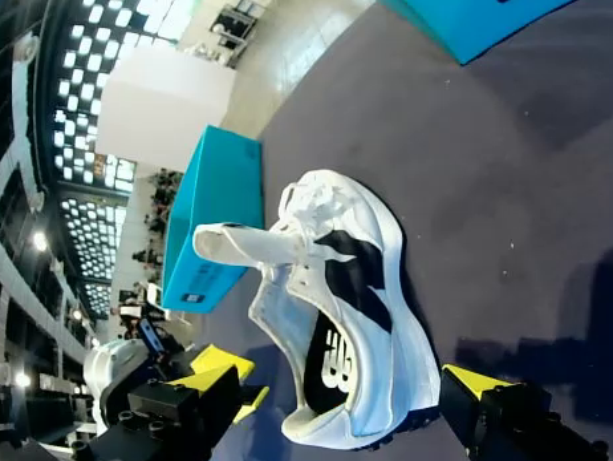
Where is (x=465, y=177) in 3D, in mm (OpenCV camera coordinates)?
(134, -50, 211)

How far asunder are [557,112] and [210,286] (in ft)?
2.097

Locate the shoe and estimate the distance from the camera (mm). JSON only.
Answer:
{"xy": [349, 287], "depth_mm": 201}

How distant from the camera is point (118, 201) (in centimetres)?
643.0

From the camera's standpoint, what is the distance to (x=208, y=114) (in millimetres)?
5129

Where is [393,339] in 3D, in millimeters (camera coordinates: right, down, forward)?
(63, 79, 186)

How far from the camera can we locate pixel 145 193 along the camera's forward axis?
271.49 inches

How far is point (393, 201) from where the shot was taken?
0.274 metres

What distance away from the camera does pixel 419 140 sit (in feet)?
0.857

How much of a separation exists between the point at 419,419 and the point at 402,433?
27mm

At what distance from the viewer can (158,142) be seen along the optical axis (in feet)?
17.305

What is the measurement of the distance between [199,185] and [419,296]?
40.8 centimetres

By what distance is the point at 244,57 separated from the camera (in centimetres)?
576.6

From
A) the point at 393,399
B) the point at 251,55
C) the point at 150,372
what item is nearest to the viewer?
the point at 393,399

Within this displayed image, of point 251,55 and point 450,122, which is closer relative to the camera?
point 450,122

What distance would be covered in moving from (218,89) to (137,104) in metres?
1.728

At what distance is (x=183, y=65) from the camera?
189.16 inches
